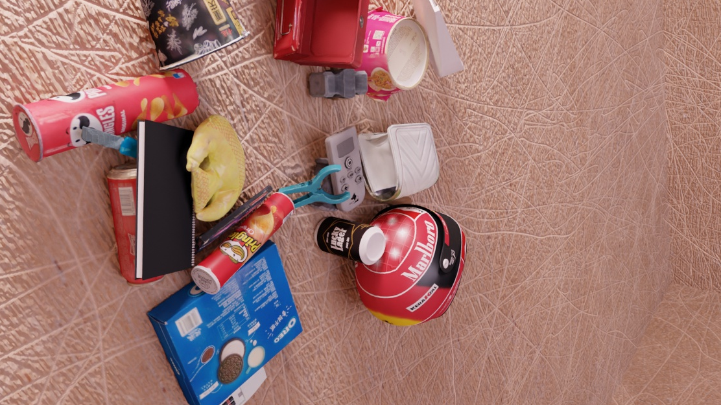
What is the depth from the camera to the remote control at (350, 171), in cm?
108.8
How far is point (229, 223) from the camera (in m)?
0.947
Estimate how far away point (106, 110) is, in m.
0.751
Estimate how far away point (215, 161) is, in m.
0.874
